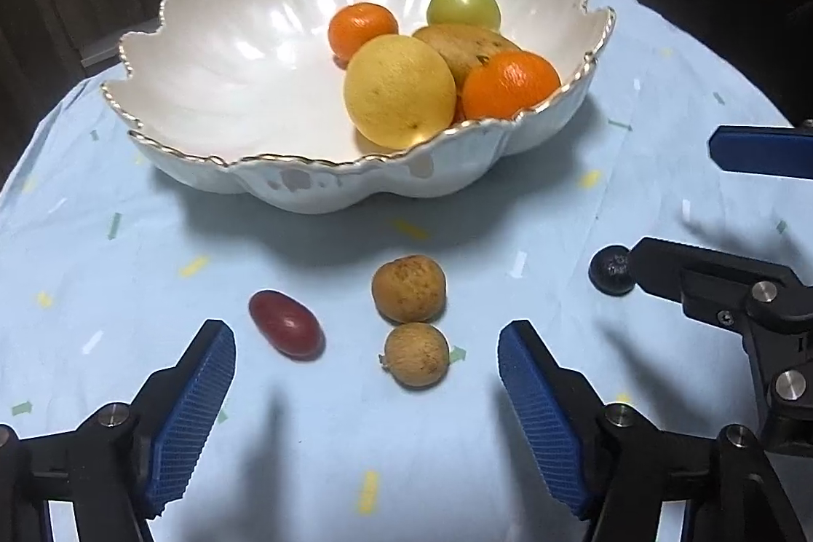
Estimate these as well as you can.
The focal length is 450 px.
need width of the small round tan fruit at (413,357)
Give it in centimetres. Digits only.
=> 2.3
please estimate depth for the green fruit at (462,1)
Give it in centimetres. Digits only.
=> 25.1
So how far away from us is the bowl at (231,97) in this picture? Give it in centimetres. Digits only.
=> 27.6
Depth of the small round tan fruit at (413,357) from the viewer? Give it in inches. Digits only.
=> 5.5
